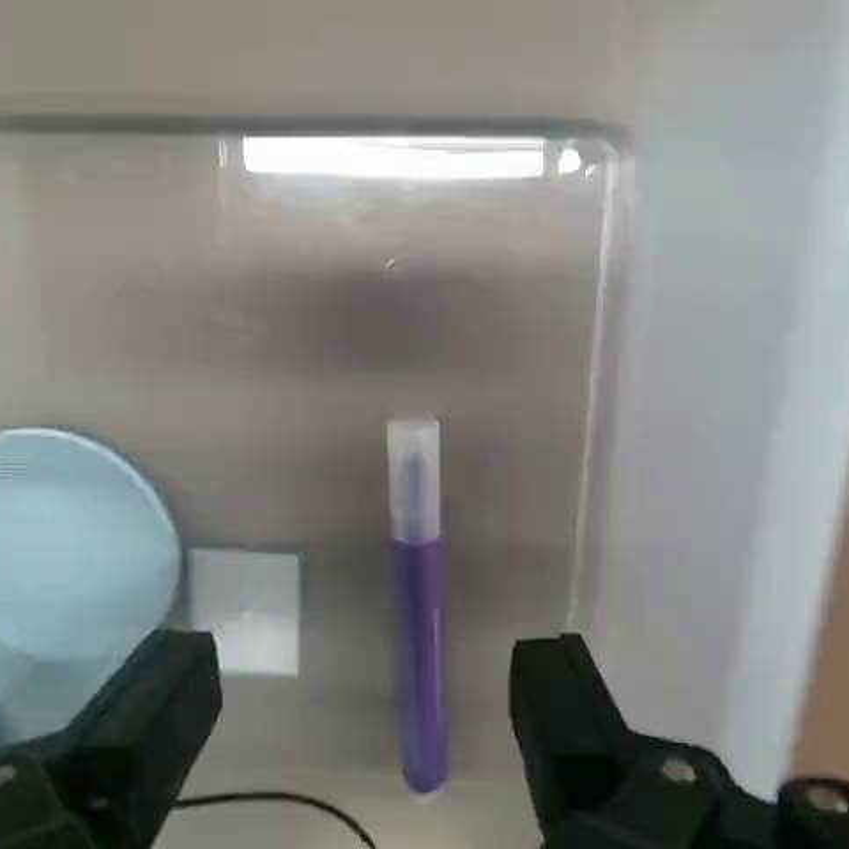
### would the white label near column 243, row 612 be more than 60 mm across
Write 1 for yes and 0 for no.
0

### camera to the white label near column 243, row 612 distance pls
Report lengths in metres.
Somewhere near 0.229 m.

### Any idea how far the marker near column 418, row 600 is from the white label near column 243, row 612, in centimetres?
Roughly 5.9 cm.

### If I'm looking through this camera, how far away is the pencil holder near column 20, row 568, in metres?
Somewhere near 0.227 m.

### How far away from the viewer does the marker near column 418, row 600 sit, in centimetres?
It's 22.5 cm away.

